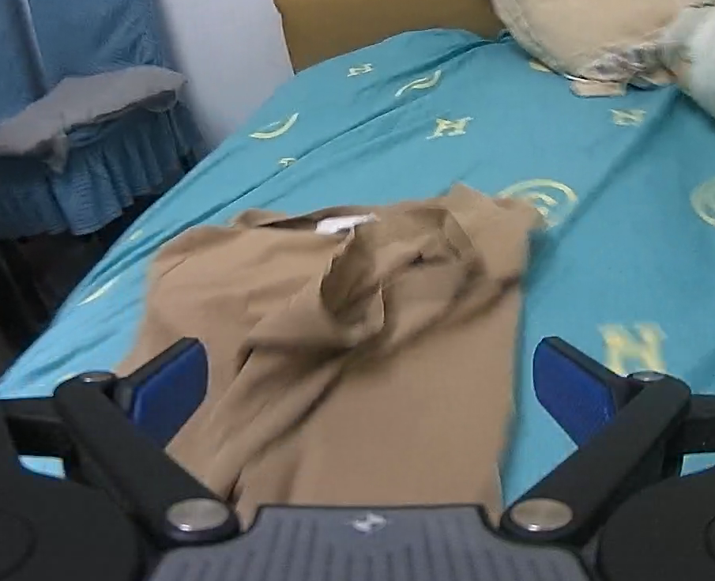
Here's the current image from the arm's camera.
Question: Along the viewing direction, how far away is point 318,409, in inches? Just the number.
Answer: 12.3

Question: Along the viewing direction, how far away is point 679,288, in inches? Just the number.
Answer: 14.1

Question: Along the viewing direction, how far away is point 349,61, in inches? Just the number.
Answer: 34.5

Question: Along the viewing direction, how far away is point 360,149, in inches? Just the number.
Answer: 23.9

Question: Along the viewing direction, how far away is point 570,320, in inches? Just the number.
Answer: 13.9

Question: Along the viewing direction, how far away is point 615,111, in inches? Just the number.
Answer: 22.9

